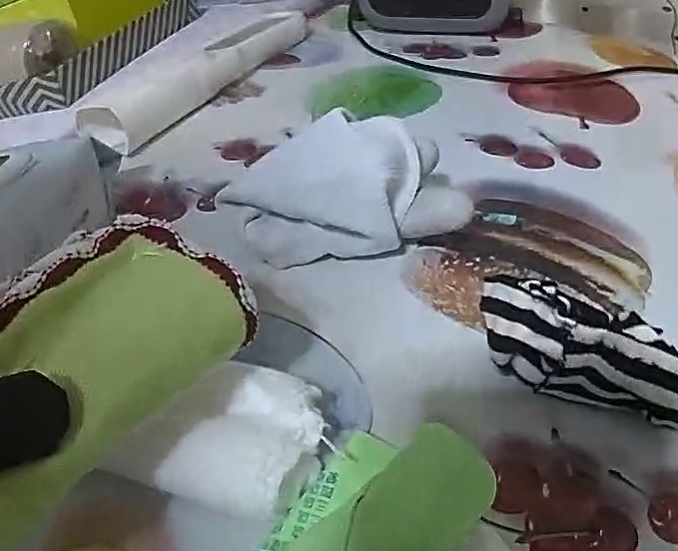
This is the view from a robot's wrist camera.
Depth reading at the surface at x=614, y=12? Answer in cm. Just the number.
51.0
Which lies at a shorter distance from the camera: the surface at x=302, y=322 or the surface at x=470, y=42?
surface at x=302, y=322
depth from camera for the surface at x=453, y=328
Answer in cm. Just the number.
21.3
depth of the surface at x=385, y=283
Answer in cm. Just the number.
23.5
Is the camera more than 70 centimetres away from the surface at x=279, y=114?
no
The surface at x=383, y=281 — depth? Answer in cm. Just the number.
23.6
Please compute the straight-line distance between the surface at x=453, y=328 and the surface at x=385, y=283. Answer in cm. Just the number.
3.5
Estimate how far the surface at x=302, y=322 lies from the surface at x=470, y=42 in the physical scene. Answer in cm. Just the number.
31.4
